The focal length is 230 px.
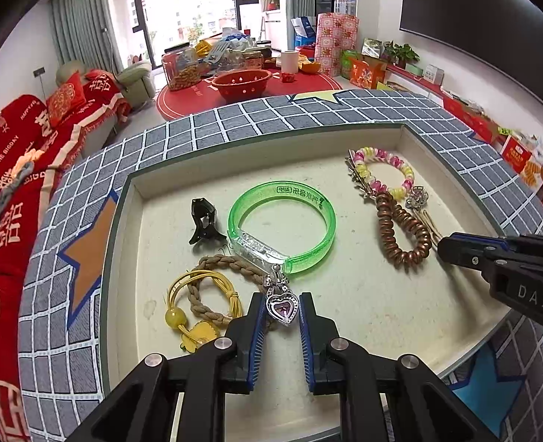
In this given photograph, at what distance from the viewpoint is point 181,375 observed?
2.40 inches

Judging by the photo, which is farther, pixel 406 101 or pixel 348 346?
pixel 406 101

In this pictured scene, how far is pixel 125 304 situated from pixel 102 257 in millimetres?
75

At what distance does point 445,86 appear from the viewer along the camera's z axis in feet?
4.36

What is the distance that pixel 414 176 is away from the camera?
191mm

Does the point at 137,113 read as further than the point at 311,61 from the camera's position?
Yes

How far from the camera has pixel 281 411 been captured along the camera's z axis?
9.3 centimetres

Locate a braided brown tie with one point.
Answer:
(225,261)

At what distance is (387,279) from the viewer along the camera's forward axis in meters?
0.14

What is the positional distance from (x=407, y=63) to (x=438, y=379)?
8.120 ft

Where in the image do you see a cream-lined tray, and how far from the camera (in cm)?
(243,161), 20.4 cm

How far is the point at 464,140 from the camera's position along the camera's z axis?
0.27 m

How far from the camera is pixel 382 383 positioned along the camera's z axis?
5.5cm

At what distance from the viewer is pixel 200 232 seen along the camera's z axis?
0.507 feet

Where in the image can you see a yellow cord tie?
(233, 295)

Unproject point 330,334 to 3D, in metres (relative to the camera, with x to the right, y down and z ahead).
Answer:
(0.023, 0.044, 0.080)

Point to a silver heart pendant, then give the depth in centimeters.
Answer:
[281,305], 11.9 centimeters

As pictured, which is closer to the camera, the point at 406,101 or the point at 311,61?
the point at 406,101

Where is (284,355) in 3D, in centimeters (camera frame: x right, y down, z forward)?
(0.6, 7.5, 11.3)

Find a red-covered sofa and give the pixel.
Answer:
(14,126)

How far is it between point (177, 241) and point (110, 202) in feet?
0.42

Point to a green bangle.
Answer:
(319,213)

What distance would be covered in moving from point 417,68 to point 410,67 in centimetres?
7.8
